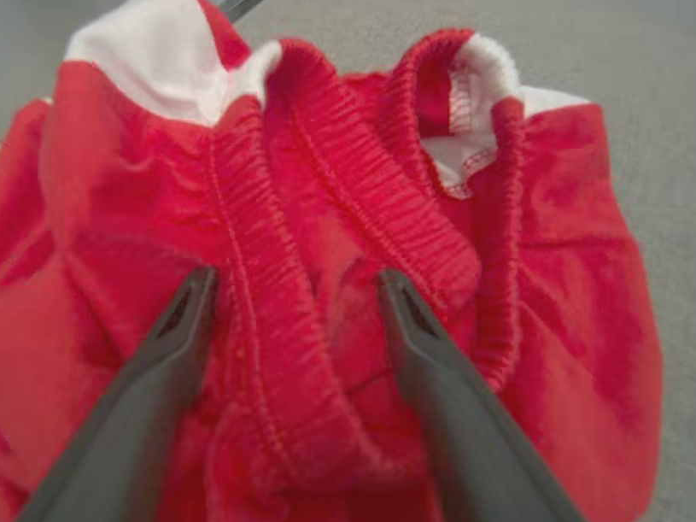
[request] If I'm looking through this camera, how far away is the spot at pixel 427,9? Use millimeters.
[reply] 257 millimeters.
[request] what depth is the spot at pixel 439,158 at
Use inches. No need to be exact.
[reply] 5 inches.
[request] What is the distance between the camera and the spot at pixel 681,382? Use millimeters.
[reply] 139 millimeters.
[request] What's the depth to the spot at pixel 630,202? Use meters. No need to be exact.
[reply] 0.18 meters.
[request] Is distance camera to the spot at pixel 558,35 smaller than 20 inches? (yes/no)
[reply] Yes.
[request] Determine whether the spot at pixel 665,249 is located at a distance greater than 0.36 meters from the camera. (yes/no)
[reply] No.
